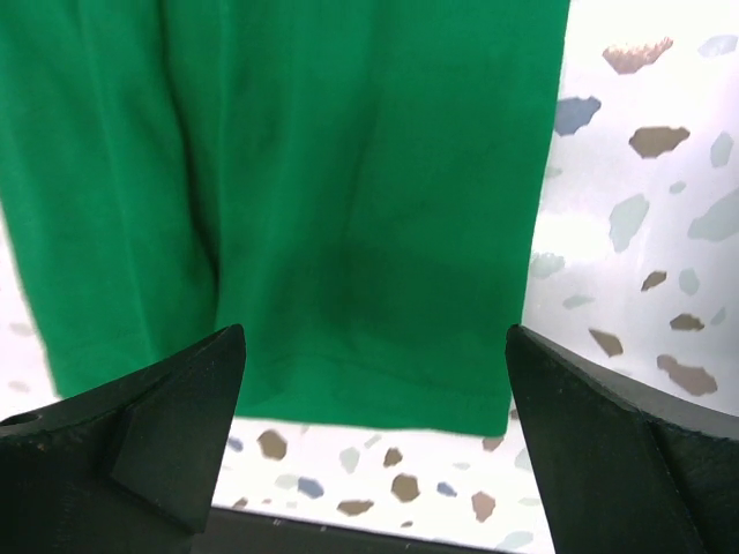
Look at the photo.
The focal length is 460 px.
the green cloth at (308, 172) forward offset from the jaw tips along the gripper's pointing direction (centimeters):
5.9
required lateral move for the green cloth:
left
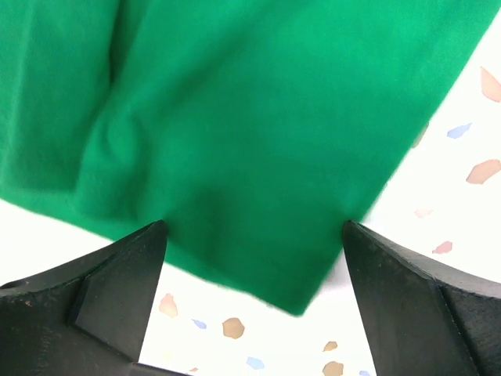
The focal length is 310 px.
the green cloth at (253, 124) forward offset from the jaw tips along the gripper's pointing direction (centimeters):
2.9
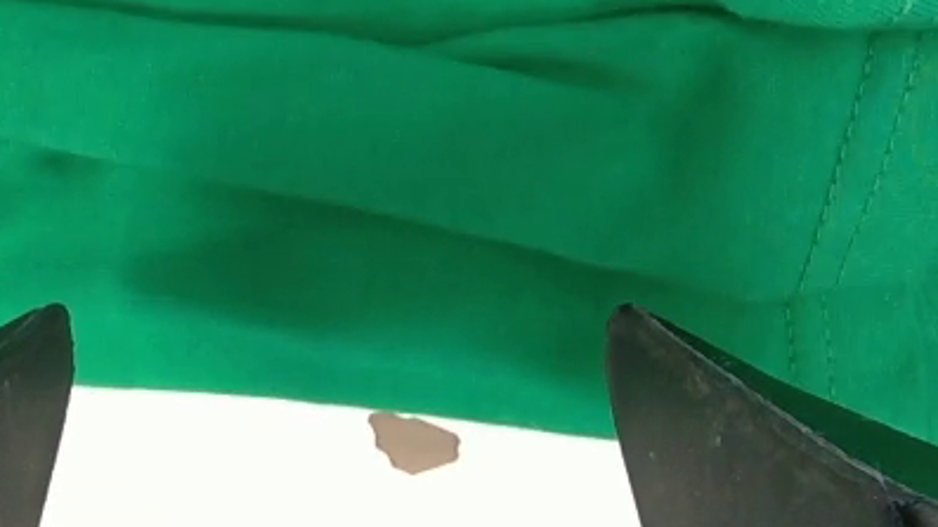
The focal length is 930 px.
the green cloth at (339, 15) forward offset from the jaw tips along the gripper's pointing direction (centimeters):
3.7
